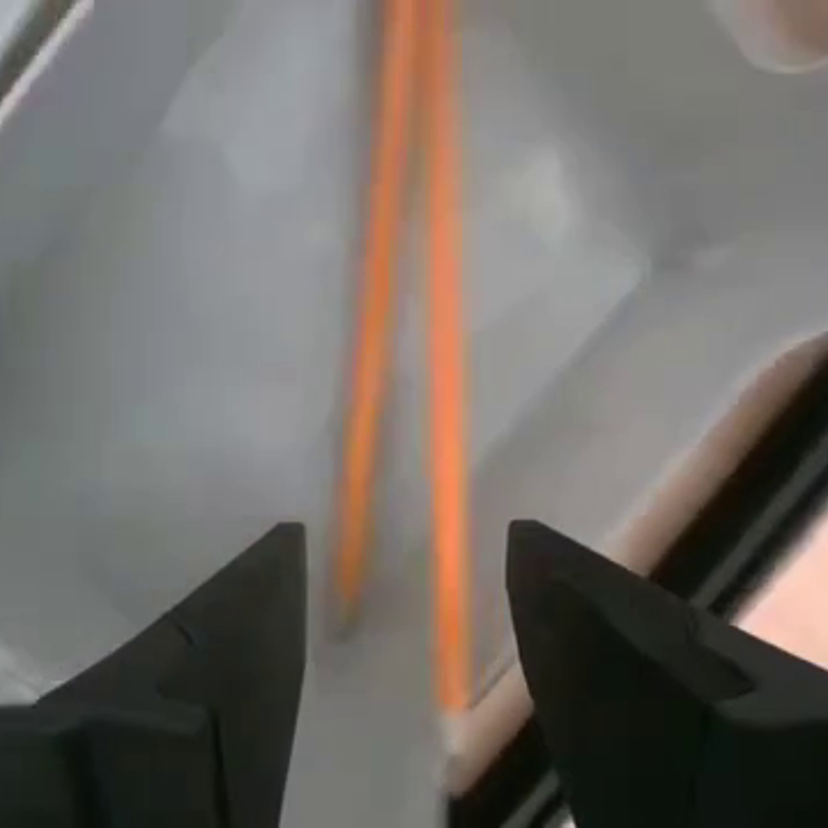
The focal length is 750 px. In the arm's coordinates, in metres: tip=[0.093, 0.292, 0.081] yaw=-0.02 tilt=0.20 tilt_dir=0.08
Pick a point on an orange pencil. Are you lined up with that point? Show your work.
Orange pencil: pixel (396, 60)
Where the gripper would land: (306, 372)
Error right in the picture ~ 0.023 m
Error up in the picture ~ 0.074 m
Picture right, in the arm's axes = (cos(yaw), sin(yaw)) = (cos(-0.02), sin(-0.02)) = (1.000, -0.020)
Picture up, in the arm's axes = (-sin(yaw), cos(yaw)) = (0.020, 1.000)
Move = error right * picture right + error up * picture up = 0.023 * (1.000, -0.020) + 0.074 * (0.020, 1.000) = (0.024, 0.074) m
Target = tip + move = (0.093, 0.292) + (0.024, 0.074) = (0.117, 0.366) m
Length of the move = sqrt(0.024**2 + 0.074**2) = 0.078 m
Lined up (within 0.02 m)? 0.078 >= 0.02, so no
